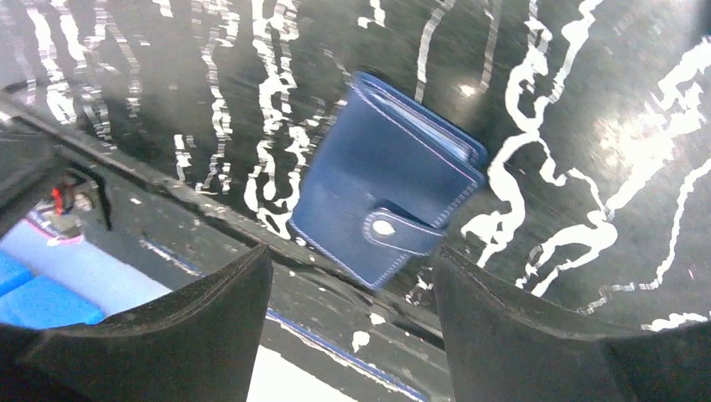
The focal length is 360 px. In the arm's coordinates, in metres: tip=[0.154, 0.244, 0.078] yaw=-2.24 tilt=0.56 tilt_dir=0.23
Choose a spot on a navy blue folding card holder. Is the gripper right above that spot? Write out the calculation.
Navy blue folding card holder: at (393, 176)
Spot straight below the gripper: (395, 194)
Offset right in the image ≈ -0.002 m
Offset up in the image ≈ 0.010 m
Image right, in the arm's axes = (cos(yaw), sin(yaw)) = (cos(-2.24), sin(-2.24)) = (-0.620, -0.784)
Image up, in the arm's axes = (-sin(yaw), cos(yaw)) = (0.784, -0.620)
Move = offset right × image right + offset up × image up = -0.002 × (-0.620, -0.784) + 0.010 × (0.784, -0.620) = (0.009, -0.005) m
Target = tip + move = (0.154, 0.244) + (0.009, -0.005) = (0.163, 0.239) m
Length of the move = √(0.009² + (-0.005)²) = 0.010 m
Lined up (within 0.02 m)? 0.010 < 0.02, so yes
